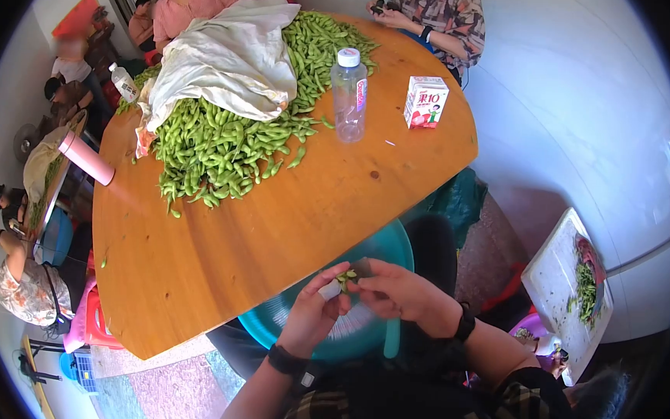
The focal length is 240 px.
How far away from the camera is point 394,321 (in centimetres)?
31.6

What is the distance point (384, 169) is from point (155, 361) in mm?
1515

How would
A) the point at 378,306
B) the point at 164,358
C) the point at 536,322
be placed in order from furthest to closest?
the point at 164,358 > the point at 536,322 > the point at 378,306

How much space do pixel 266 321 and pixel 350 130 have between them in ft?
1.52

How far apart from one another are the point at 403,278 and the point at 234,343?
1.298 ft

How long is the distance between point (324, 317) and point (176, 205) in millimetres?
362

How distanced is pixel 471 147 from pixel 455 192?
2.452 ft

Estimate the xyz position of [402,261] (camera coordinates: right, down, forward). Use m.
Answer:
(0.147, 0.112, 0.494)

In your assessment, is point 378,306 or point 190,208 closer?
point 378,306

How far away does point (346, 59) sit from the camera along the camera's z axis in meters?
0.29

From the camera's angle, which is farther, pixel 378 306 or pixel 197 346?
pixel 197 346

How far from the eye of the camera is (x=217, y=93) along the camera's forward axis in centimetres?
37.7

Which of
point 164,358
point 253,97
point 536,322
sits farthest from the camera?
point 164,358

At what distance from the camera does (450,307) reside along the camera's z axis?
0.28m

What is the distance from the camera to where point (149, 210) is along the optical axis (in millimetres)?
413

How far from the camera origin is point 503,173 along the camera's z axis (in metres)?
1.15

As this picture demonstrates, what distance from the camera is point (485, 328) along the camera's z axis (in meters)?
0.26

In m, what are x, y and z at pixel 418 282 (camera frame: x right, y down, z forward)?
(0.114, 0.099, 0.299)

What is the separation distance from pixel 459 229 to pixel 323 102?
0.95 metres

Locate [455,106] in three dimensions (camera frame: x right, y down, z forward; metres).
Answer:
(0.292, -0.248, 0.482)

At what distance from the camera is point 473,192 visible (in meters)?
1.14

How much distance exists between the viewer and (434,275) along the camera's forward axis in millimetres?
469
